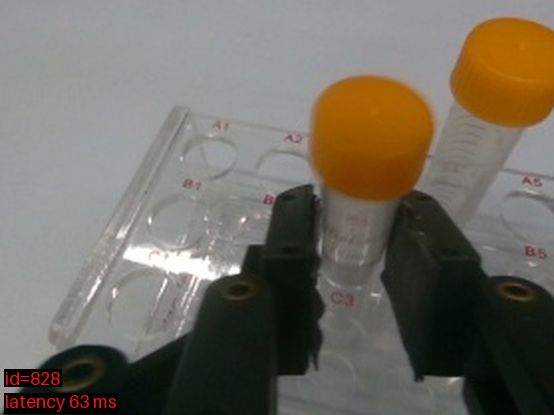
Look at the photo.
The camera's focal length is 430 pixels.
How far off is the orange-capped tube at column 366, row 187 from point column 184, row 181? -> The distance is about 3.1 inches.
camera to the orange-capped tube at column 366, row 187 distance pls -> 2.4 inches.
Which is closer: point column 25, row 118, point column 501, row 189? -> Point column 501, row 189 is nearer the lens.
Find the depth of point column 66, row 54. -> Roughly 10.7 inches from the viewpoint.
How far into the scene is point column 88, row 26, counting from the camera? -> The camera is 11.3 inches from point column 88, row 26.
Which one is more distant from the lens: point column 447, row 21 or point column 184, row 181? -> Point column 447, row 21 is further away.
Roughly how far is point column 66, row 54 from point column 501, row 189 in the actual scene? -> About 10.3 inches.
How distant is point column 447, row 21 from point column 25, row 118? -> Close to 10.3 inches.
